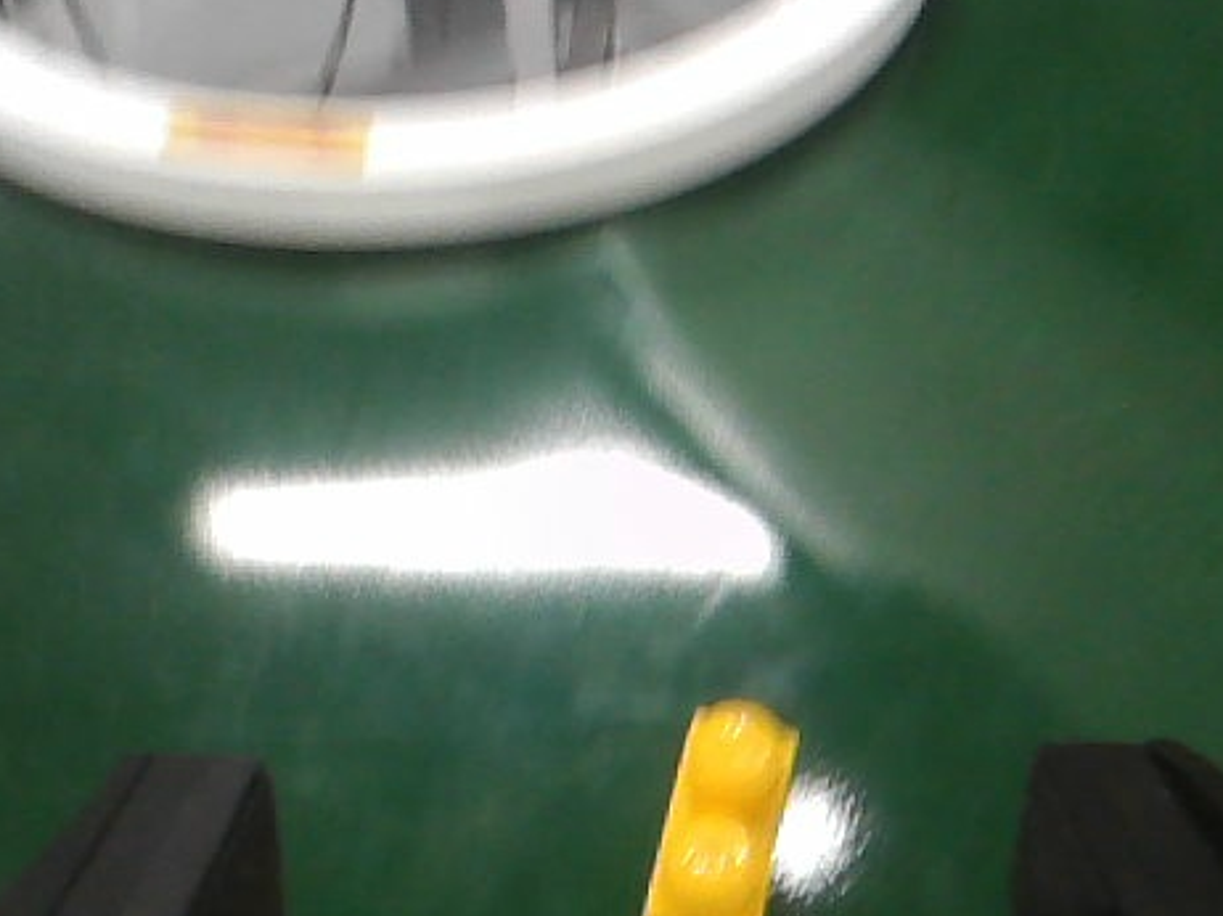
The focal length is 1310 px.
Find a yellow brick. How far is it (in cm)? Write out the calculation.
Location: (713, 877)
Opposite edges: (665, 829), (771, 849)
Size in the image = √((771 - 665)² + (849 - 829)²) = 108 px
Actual size ≈ 3.2 cm
Distance from the camera = focal length × actual size / size in the image = 1310 × 3.2 / 108 = 38.8 cm
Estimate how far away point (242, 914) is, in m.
0.105
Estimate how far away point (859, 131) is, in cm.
62.2
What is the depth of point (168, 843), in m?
0.099
